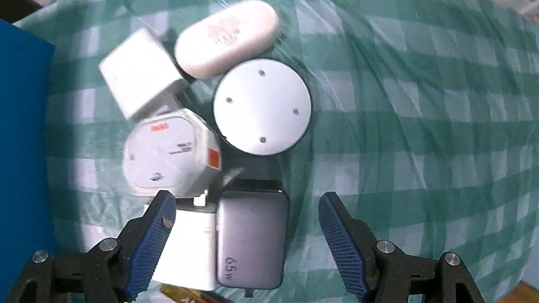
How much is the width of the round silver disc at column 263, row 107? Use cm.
~6 centimetres
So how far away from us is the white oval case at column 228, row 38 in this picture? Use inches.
~6 inches
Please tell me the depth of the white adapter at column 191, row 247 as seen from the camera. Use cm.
~14 centimetres
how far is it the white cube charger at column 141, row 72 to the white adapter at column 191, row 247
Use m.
~0.12 metres
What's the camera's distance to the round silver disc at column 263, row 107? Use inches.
~6 inches
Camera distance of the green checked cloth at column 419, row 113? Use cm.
~16 centimetres
